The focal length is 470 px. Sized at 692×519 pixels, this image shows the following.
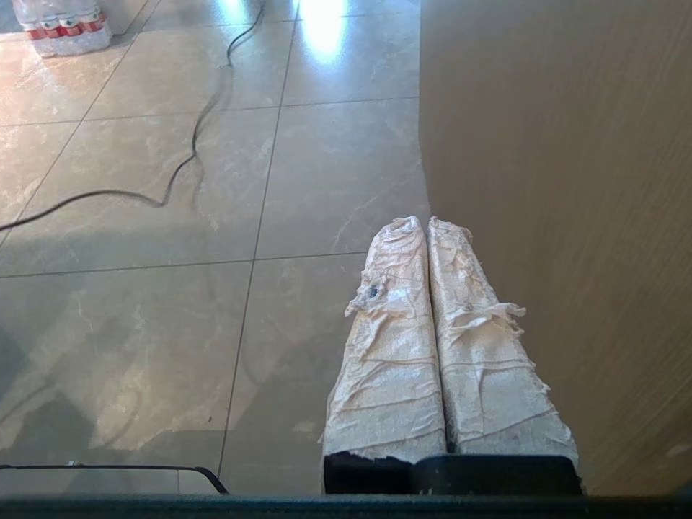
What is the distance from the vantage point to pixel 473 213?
0.603 m

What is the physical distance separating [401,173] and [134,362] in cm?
72.8

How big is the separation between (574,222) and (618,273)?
5.9 centimetres

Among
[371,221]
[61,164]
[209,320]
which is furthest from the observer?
[61,164]

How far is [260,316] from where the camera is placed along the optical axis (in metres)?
0.932

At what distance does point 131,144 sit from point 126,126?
100mm

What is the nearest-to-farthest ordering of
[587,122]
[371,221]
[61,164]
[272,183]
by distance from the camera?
[587,122], [371,221], [272,183], [61,164]

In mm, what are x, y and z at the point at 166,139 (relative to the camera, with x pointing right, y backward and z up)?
(-508, -1366, 342)

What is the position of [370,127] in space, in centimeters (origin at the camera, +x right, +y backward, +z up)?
(7.0, -131.8, 37.2)

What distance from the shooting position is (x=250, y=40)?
1.752 meters

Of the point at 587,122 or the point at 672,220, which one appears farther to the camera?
the point at 587,122

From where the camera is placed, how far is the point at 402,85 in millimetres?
1458

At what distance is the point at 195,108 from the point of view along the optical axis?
4.812 feet

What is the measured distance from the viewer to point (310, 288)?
96.6 cm

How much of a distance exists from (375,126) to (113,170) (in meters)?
0.719

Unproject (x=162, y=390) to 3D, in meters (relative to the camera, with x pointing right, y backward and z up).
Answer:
(-0.324, -0.849, -0.232)

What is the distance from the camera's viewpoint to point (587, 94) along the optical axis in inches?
10.54

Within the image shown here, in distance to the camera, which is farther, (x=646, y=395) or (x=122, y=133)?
(x=122, y=133)

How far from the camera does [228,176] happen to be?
4.037 feet

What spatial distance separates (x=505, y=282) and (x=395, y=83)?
115.3 cm

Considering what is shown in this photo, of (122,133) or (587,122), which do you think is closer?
(587,122)

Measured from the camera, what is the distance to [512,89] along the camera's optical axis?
16.21 inches

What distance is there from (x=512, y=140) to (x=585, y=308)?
192 mm
